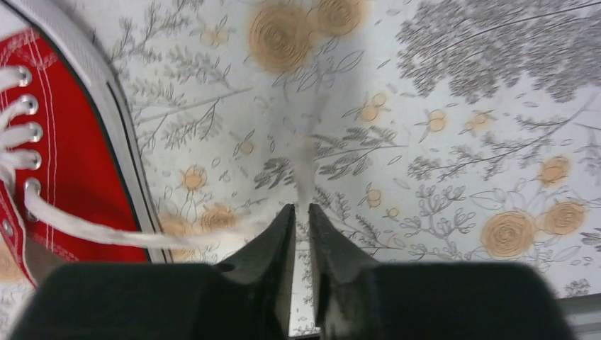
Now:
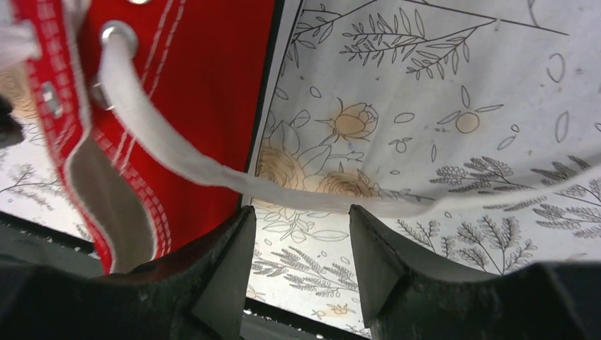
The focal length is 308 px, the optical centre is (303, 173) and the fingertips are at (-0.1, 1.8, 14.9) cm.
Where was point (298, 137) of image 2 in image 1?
[173, 203]
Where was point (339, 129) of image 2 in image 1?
[190, 186]
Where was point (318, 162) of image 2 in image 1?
[192, 212]
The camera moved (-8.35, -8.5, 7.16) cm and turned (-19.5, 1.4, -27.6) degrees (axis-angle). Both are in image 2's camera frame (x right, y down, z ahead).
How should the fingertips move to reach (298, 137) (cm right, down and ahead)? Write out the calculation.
Match in image 1: (173, 203)
Lens distortion: small
Without the rotation = (173, 203) rotated by (19.5, -1.4, 27.6) degrees = (183, 29)
Shift in x = 183 - 298 = -115 px
Pixels from centre = 183 - 303 = -120 px
Depth = (focal length · move right - pixels from centre · move ahead) / shift = (308 · (-8.35) - (-120) · 7.16) / (-115) = (-2571.8 - (-859.2)) / (-115) = -1712.6 / (-115) = 14.9 cm
Right of the camera = (x - centre x) · depth / focal length = (298 - 303) · 14.9 / 308 = -0.2 cm
Down from the camera = (y - centre y) · depth / focal length = (137 - 173) · 14.9 / 308 = -1.7 cm
From the fingertips = (right, down, depth) - fingertips = (-0.2, -1.7, 14.9) - (-0.1, 1.8, 14.9) = (-0.1, -3.5, 0.0) cm
Between the fingers? no
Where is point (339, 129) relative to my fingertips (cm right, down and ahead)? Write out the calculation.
Match in image 1: (190, 186)
Lens distortion: small
Without the rotation = (190, 186) rotated by (19.5, -1.4, 27.6) degrees = (206, 20)
Shift in x = 206 - 339 = -133 px
Pixels from centre = 206 - 303 = -97 px
Depth = (focal length · move right - pixels from centre · move ahead) / shift = (308 · (-8.35) - (-97) · 7.16) / (-133) = (-2571.8 - (-694.52)) / (-133) = -1877.28 / (-133) = 14.1 cm
Right of the camera = (x - centre x) · depth / focal length = (339 - 303) · 14.1 / 308 = 1.6 cm
Down from the camera = (y - centre y) · depth / focal length = (129 - 173) · 14.1 / 308 = -2.0 cm
From the fingertips = (right, down, depth) - fingertips = (1.6, -2.0, 14.1) - (-0.1, 1.8, 14.9) = (1.7, -3.8, -0.8) cm
Between the fingers? no
